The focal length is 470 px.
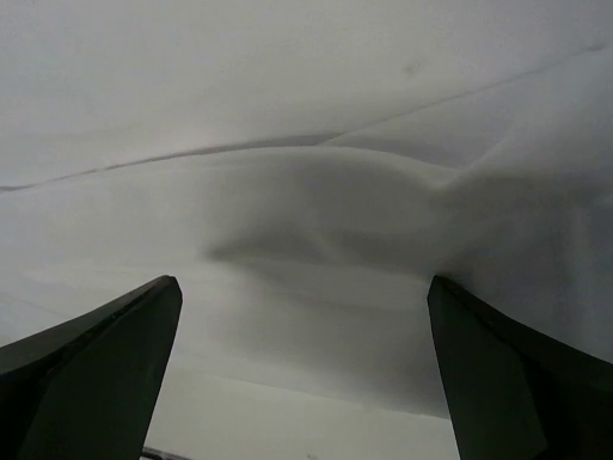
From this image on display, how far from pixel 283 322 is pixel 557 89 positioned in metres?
0.130

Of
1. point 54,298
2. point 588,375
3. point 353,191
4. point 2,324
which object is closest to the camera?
point 588,375

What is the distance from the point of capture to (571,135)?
105mm

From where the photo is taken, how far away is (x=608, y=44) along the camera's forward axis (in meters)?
0.092

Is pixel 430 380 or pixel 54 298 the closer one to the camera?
pixel 430 380

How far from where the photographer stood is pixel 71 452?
8.7 centimetres

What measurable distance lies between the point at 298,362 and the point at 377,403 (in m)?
0.038

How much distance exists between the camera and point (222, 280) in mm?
190

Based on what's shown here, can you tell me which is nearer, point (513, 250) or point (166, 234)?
point (513, 250)

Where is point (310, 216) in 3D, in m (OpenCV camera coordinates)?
(0.001, -0.004, 0.150)

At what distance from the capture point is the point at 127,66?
0.145 meters

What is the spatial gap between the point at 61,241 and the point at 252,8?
0.513 feet

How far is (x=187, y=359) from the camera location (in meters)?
0.241

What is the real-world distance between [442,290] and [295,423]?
5.42 inches

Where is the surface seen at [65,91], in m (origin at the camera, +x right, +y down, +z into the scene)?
(-0.082, -0.047, 0.162)

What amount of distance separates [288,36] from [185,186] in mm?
69

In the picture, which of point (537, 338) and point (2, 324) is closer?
point (537, 338)

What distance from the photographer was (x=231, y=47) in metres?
0.127

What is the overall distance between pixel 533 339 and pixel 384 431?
0.137 m

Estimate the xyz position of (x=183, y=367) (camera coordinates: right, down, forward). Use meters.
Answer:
(-0.065, 0.073, 0.248)

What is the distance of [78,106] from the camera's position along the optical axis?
0.164 metres

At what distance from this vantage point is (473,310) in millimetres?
110

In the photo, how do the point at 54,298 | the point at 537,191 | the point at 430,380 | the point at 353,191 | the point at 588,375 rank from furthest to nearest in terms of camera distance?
the point at 54,298 → the point at 430,380 → the point at 353,191 → the point at 537,191 → the point at 588,375
